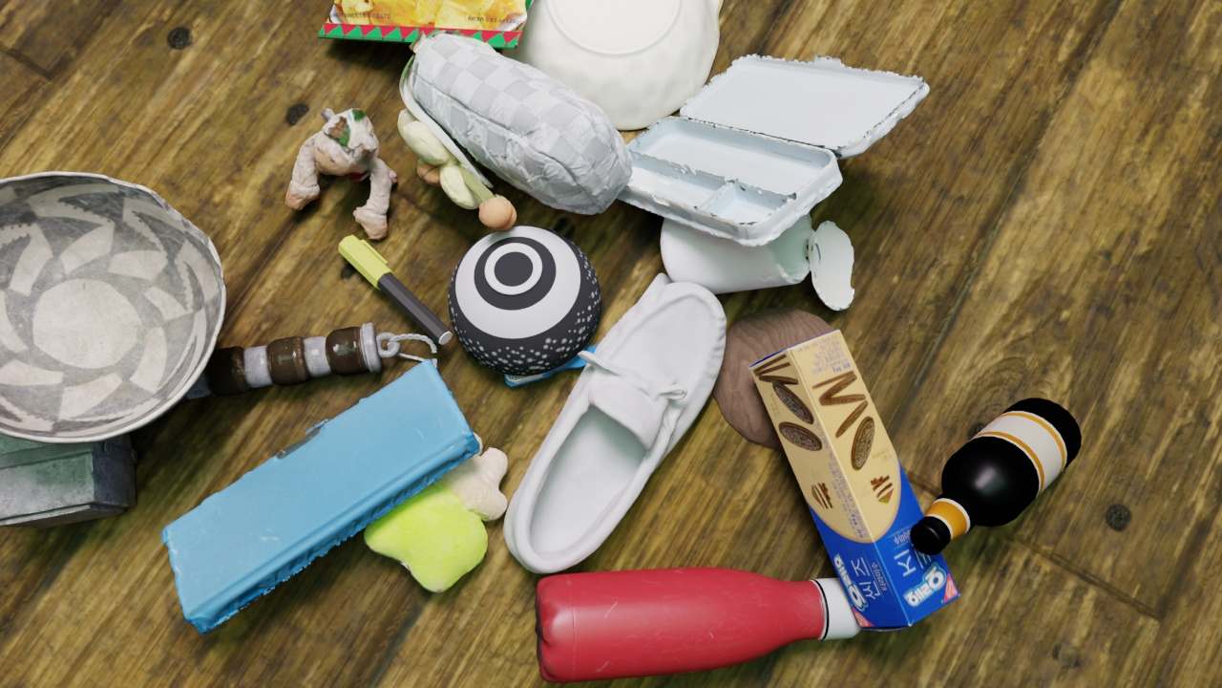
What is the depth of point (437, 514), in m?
0.64
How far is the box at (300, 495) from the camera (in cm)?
64.0
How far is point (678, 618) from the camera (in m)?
0.60
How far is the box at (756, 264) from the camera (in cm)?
70.1
